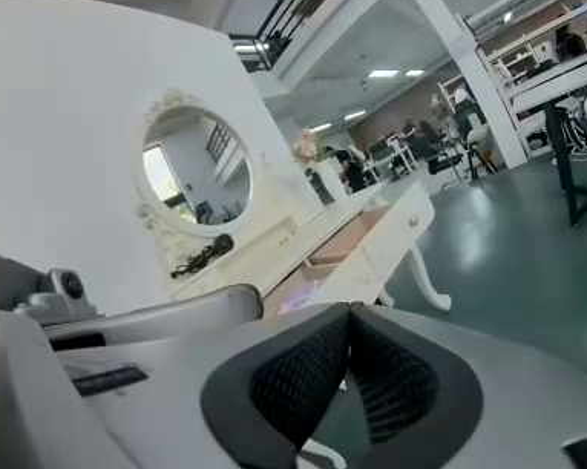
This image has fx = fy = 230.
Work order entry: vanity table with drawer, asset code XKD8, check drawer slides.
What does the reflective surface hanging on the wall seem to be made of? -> Glass
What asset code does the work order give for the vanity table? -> The work order gives the asset code XKD8.
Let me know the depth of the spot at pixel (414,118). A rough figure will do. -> ~4.6 m
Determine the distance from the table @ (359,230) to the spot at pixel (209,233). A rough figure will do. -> ~0.6 m
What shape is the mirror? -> Oval
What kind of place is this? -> An open indoor office or workshop
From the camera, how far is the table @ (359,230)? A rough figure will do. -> ~0.9 m
